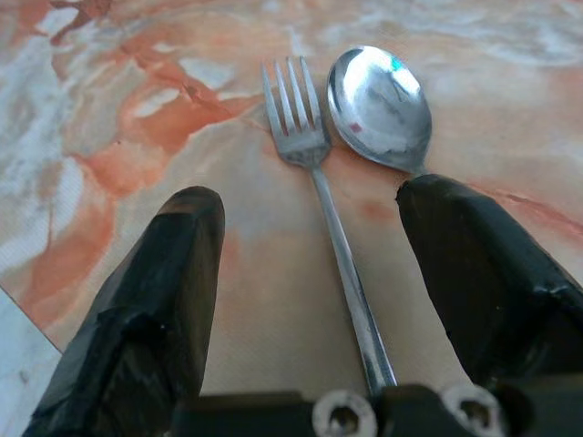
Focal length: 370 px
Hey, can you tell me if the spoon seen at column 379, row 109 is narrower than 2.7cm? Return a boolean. False
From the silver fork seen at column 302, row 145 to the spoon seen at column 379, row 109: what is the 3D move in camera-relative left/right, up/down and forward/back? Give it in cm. 2.9cm right; 1.1cm up; 1.3cm back
